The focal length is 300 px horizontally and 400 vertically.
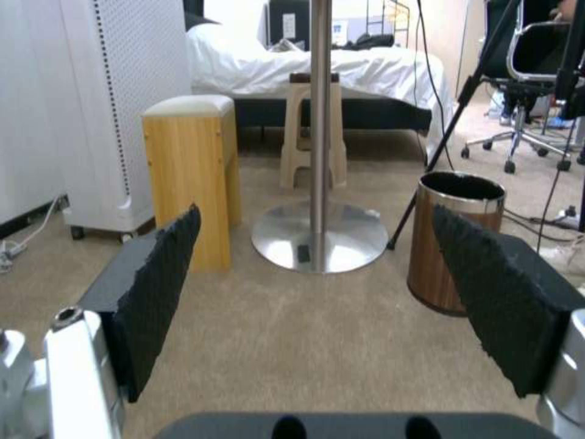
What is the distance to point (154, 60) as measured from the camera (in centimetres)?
121.3

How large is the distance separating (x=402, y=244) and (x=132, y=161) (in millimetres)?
1073

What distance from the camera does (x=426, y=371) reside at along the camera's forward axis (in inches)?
26.61

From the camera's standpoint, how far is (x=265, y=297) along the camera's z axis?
90.1 cm

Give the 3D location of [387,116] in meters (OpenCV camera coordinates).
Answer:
(0.649, -0.526, 2.020)

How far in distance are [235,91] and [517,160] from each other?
2.08 metres

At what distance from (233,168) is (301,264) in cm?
36.9

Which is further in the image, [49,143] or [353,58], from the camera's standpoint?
[353,58]

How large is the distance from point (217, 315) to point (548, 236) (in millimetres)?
1298

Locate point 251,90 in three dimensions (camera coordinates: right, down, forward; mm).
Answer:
(-297, -683, 2100)

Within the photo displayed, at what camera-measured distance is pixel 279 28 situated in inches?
173.87

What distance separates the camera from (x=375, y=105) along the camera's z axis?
2021 millimetres

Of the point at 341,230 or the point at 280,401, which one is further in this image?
the point at 341,230

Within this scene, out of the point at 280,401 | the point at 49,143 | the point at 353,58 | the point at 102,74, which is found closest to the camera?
the point at 280,401

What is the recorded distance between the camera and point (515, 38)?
1.70 meters

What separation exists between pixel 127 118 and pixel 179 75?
0.38m

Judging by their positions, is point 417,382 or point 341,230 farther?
point 341,230

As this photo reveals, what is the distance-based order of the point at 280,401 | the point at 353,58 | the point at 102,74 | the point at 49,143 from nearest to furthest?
the point at 280,401 < the point at 102,74 < the point at 49,143 < the point at 353,58

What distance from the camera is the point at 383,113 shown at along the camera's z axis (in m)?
2.02

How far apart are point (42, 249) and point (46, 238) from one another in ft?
0.27

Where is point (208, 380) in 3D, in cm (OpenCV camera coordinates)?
(-19.3, 27.7, 66.6)

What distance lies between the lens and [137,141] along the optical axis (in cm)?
115.0

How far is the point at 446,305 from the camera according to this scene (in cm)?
81.6
